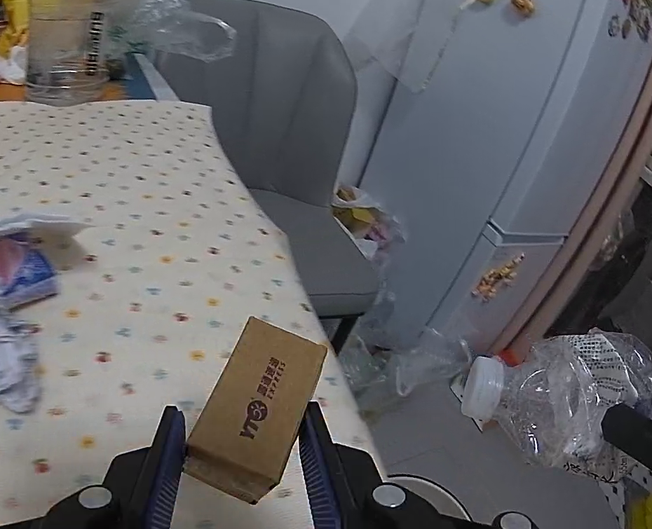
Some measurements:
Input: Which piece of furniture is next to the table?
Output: A grey chair is next to the table.
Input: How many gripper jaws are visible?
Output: Two gripper jaws are visible.
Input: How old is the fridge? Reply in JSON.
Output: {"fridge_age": null, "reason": "can't tell from the photo"}
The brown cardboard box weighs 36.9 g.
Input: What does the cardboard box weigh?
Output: The cardboard box weighs 36.9 g.
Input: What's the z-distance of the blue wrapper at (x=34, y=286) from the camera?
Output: Roughly 20.8 centimetres.
